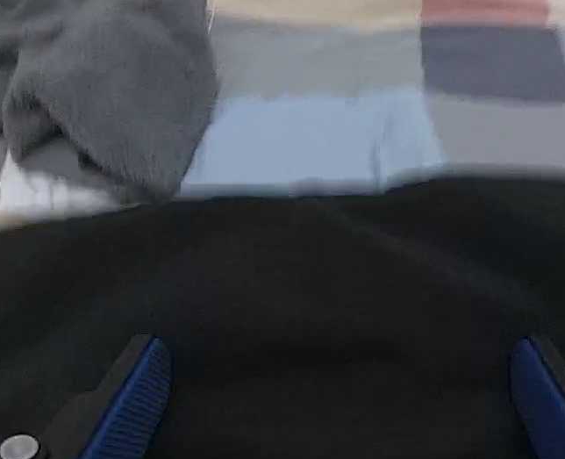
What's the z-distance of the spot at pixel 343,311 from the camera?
0.127 m
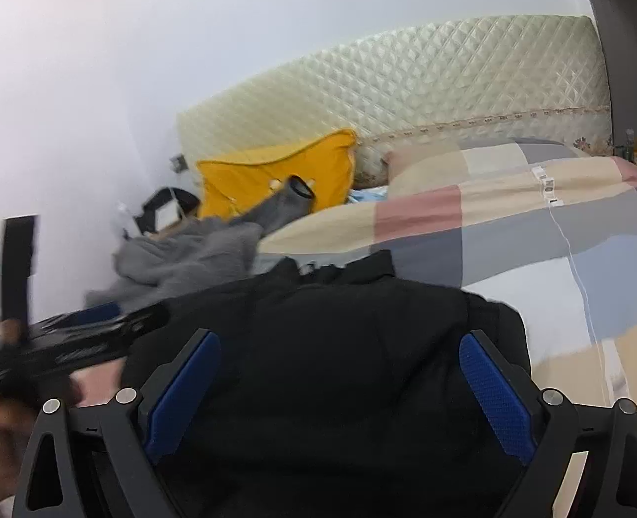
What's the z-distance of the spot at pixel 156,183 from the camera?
1.536 m
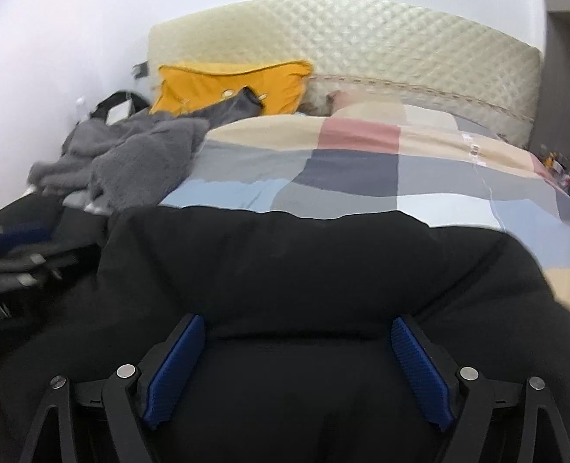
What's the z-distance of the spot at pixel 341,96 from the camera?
0.842 m
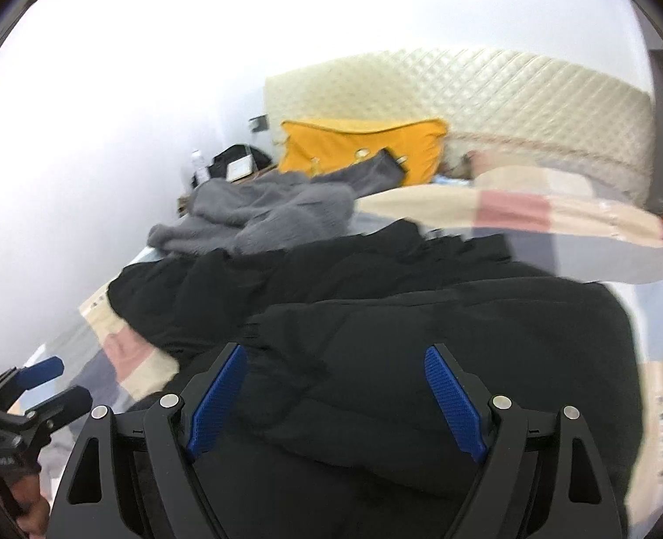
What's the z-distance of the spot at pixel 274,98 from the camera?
1.037 m
